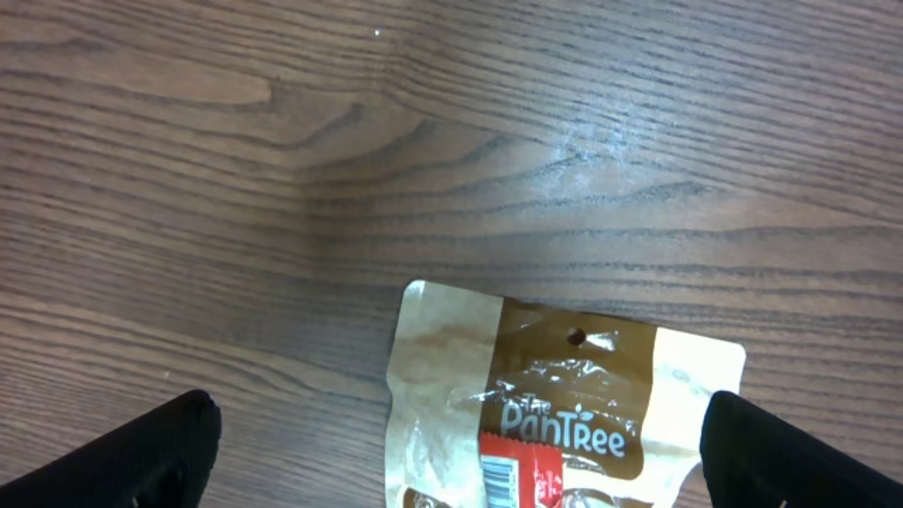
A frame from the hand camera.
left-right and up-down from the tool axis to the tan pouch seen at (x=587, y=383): right 5.8 cm; down 6.2 cm
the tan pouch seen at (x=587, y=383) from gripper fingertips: 11.6 cm
